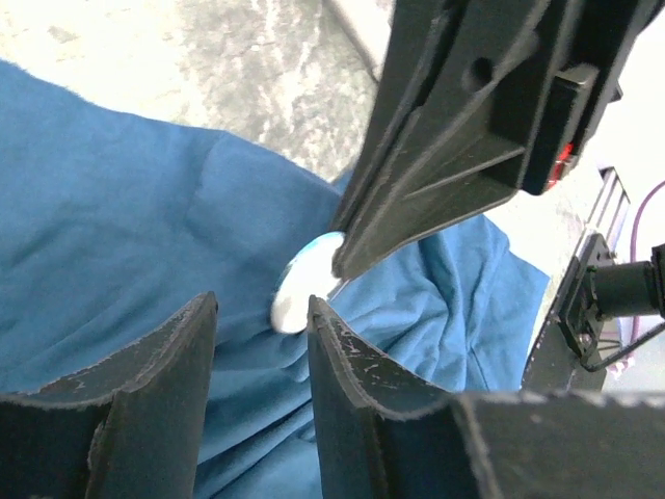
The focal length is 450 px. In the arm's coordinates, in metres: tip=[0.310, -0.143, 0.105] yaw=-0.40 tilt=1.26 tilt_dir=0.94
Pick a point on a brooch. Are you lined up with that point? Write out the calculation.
Brooch: at (300, 286)
Going straight down, the gripper lands at: (161, 332)
Error right in the image ≈ 0.014 m
Error up in the image ≈ 0.007 m
Image right, in the arm's axes = (cos(yaw), sin(yaw)) = (cos(-0.40), sin(-0.40)) = (0.921, -0.389)
Image up, in the arm's axes = (-sin(yaw), cos(yaw)) = (0.389, 0.921)
Move = error right × image right + error up × image up = 0.014 × (0.921, -0.389) + 0.007 × (0.389, 0.921) = (0.016, 0.001) m
Goal = tip + move = (0.310, -0.143) + (0.016, 0.001) = (0.326, -0.142) m
Distance to move = √(0.016² + 0.001²) = 0.016 m
Lined up (within 0.02 m)? 0.016 < 0.02, so yes
